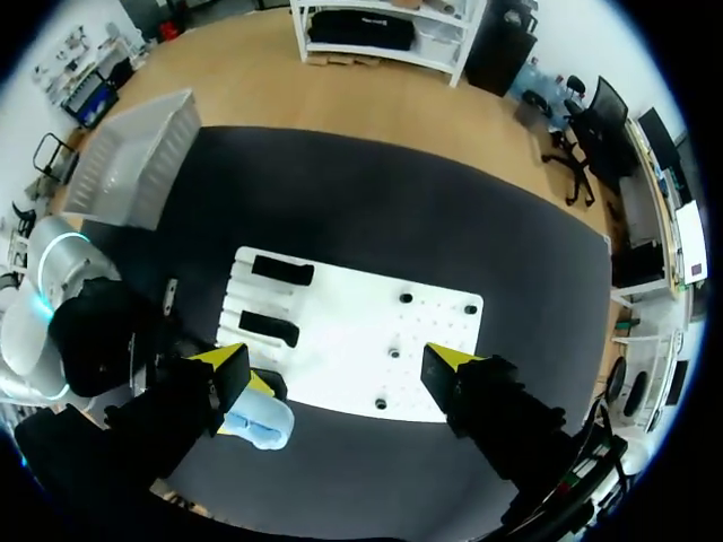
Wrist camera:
Give the depth of the spot at pixel (489,281) relative to the camera. (Unit: cm) Just the number.
25.6
Given 50 cm, is the spot at pixel (345,442) nearer the camera than that?
Yes.
Give me the direct distance from the spot at pixel (489,281) to the spot at pixel (458,136). (Unit: cm) Just the number.
127.1
What distance is the spot at pixel (241,195) from the camera at? (Unit: cm) Just the number.
28.2
Compare the depth of the spot at pixel (142,239) and the spot at pixel (328,69); which is closer to the camera?
spot at pixel (142,239)
